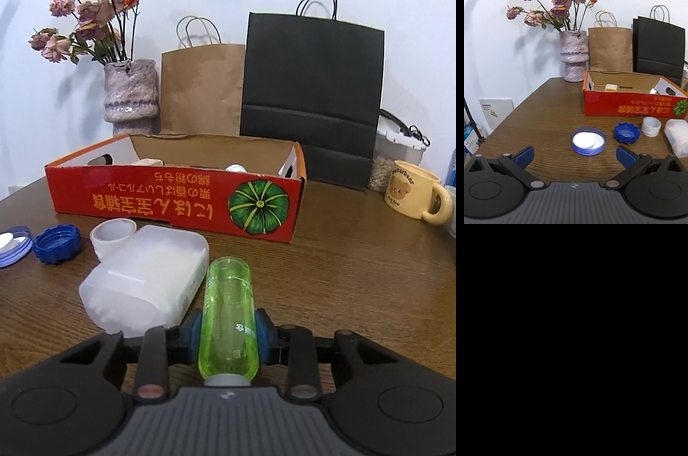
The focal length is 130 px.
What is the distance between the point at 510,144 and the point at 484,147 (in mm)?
77

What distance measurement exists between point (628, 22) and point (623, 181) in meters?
0.704

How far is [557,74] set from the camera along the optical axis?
72.8 centimetres

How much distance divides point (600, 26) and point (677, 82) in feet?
1.582

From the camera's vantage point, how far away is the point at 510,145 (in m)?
0.255

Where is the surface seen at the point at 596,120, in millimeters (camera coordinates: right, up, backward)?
(52, -22, -324)

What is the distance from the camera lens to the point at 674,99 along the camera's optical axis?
28.0 centimetres

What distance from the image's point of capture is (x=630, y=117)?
1.077 feet

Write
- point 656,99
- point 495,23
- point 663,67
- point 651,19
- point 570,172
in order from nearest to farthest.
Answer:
point 570,172 < point 656,99 < point 651,19 < point 663,67 < point 495,23

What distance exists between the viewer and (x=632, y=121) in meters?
0.314

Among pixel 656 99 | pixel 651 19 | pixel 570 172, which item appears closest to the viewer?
pixel 570 172

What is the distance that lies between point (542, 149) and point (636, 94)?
25.2 centimetres

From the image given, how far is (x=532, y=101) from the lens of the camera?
1.471 ft

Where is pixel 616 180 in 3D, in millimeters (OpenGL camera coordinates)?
(23, -38, -62)

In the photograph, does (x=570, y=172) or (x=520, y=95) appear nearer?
(x=570, y=172)

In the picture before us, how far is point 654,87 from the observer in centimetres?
49.7

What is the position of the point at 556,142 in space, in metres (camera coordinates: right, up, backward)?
(-0.041, -0.065, -0.262)

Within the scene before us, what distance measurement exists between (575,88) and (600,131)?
1.014 feet

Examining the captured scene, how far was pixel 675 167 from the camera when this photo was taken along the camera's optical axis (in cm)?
6.9

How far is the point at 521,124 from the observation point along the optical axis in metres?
0.327

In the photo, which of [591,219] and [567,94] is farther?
[567,94]

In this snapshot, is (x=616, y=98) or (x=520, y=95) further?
(x=520, y=95)

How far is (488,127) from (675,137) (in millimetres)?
1460
